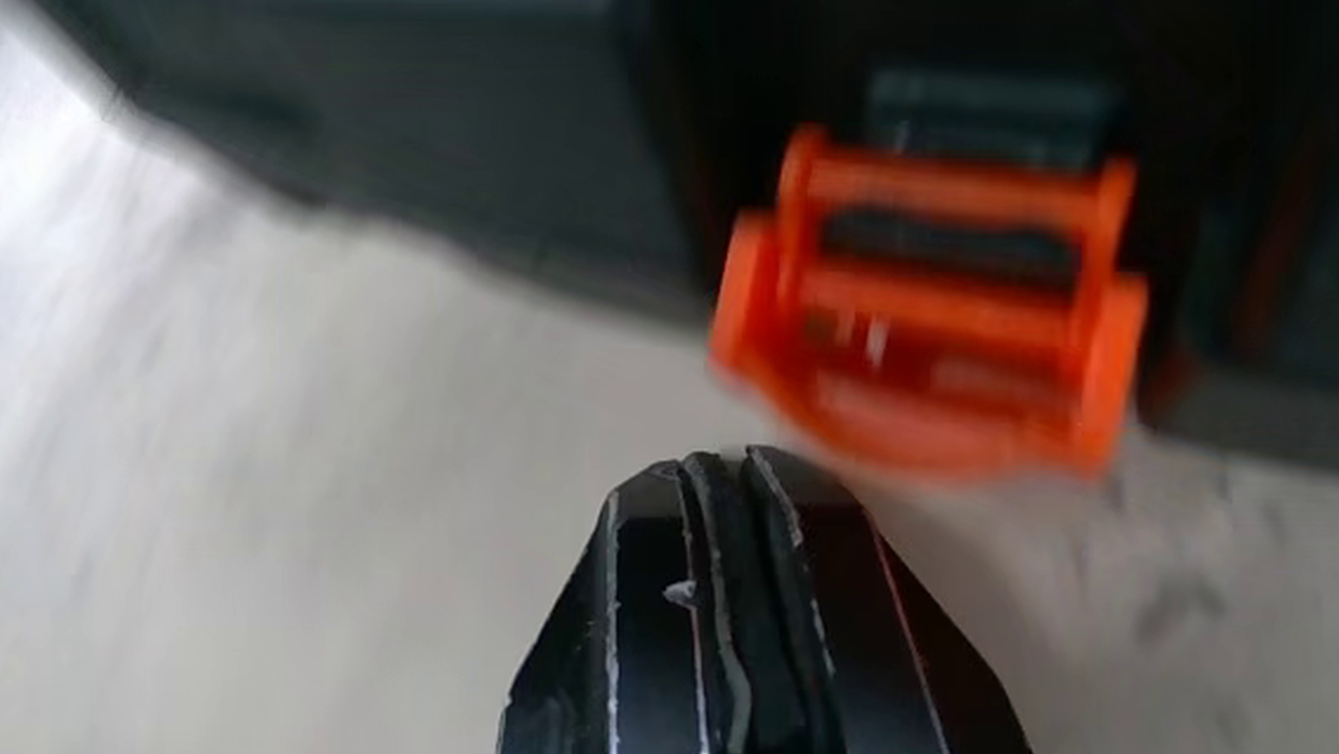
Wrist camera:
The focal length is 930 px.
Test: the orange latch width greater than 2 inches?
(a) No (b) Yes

(a)

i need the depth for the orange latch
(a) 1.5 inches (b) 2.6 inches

(b)

